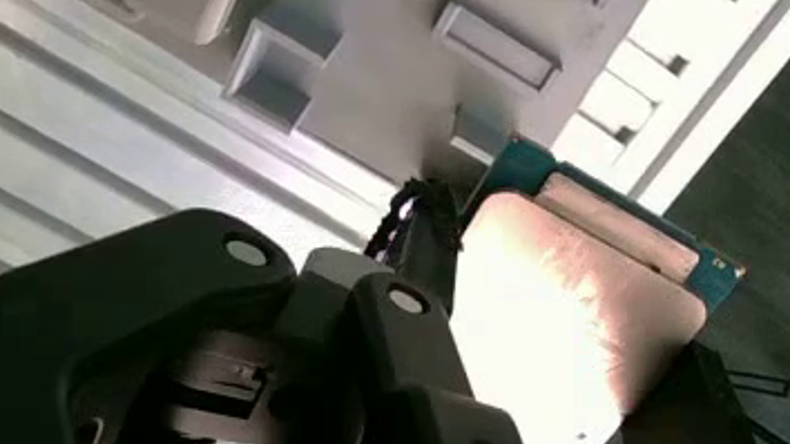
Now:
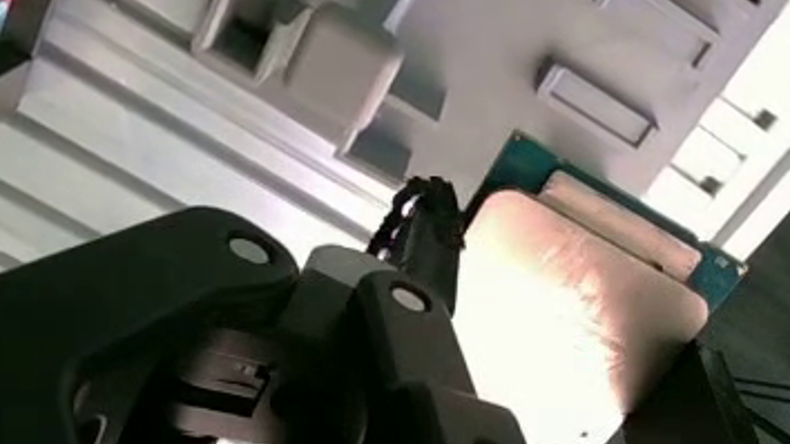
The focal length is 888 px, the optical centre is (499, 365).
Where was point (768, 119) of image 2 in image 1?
[681, 64]
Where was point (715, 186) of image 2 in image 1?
[628, 135]
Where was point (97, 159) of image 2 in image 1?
out of view
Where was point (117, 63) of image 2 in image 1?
[3, 5]
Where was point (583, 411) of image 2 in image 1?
moved
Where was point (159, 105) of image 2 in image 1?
[50, 51]
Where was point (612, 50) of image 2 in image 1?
out of view
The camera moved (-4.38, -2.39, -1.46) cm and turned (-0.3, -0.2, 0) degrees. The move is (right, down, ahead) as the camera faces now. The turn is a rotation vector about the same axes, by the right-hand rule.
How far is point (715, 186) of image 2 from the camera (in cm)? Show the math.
In image 1: (628, 135)
Lens distortion: small
Without the rotation = (628, 135) rotated by (0.3, 0.2, 0) degrees = (631, 130)
Parallax in x = 631 − 715 = -84 px
Pixels from centre = 631 − 499 = 132 px
Depth = (focal length × move right − pixels from centre × move ahead) ÷ parallax = (888 × (-4.38) − 132 × (-1.46)) ÷ (-84) = (-3889.44 − (-192.72)) ÷ (-84) = -3696.72 ÷ (-84) = 44.0 cm
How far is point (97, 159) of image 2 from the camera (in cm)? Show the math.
In image 1: out of view, so can't triangulate
Depth by eye ≈ 43.3 cm
